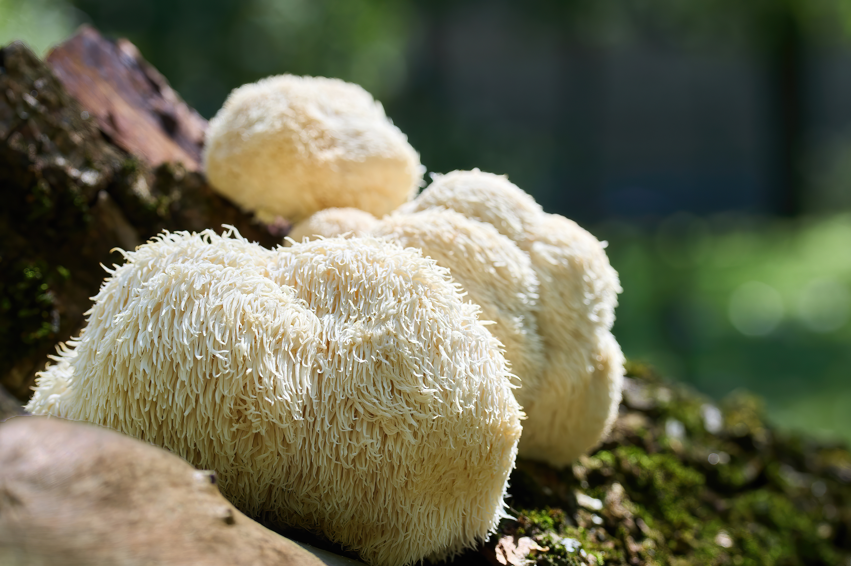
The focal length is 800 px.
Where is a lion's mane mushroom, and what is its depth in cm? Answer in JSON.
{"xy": [306, 384], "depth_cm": 21.2}
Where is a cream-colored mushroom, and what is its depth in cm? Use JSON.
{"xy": [561, 313], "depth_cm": 27.1}
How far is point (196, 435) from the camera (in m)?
0.213
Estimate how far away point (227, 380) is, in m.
0.208
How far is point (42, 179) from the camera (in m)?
0.313
